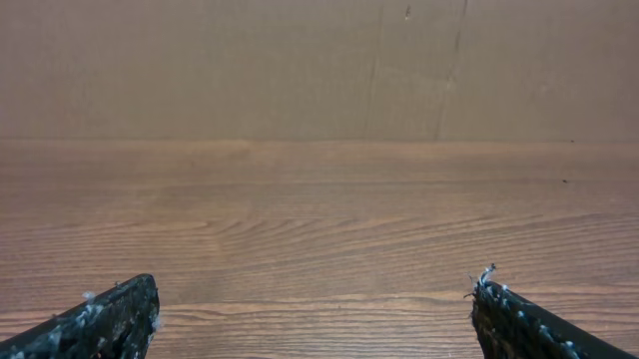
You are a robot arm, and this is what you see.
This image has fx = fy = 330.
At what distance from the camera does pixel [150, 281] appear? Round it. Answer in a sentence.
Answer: Pixel [150, 281] has a depth from the camera of 9 centimetres.
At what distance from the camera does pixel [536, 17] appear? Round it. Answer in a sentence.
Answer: Pixel [536, 17] has a depth from the camera of 56 centimetres.
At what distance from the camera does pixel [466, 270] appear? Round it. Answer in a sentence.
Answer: Pixel [466, 270] has a depth from the camera of 34 centimetres.
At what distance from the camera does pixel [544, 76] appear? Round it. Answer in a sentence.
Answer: Pixel [544, 76] has a depth from the camera of 61 centimetres.
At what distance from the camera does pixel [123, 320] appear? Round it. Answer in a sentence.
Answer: Pixel [123, 320] has a depth from the camera of 8 centimetres.
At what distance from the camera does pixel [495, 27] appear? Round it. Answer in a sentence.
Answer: Pixel [495, 27] has a depth from the camera of 56 centimetres.
